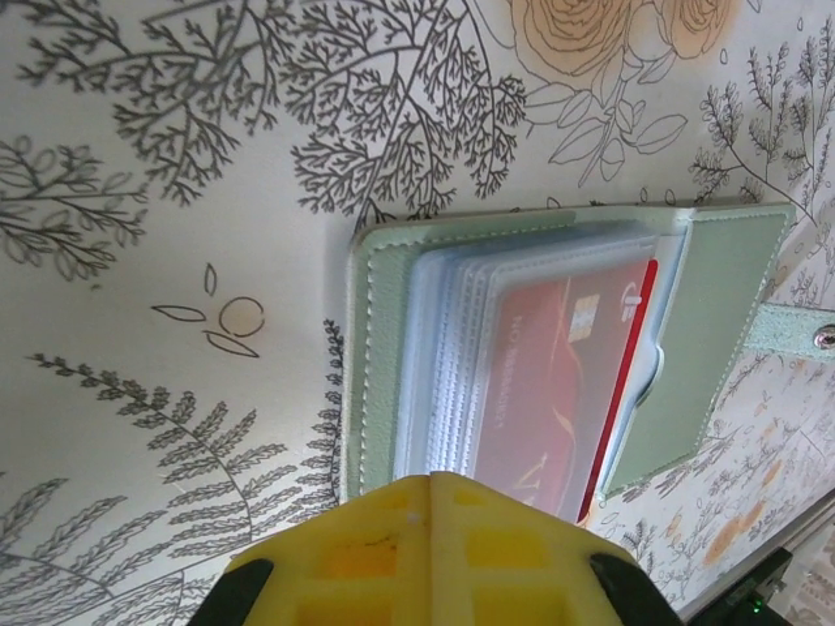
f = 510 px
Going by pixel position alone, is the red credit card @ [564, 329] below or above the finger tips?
above

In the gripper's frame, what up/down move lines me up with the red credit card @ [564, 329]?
up 2.0 cm

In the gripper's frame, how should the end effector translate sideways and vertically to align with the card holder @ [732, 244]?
right 9.7 cm, up 2.2 cm

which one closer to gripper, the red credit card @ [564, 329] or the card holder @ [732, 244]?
the red credit card

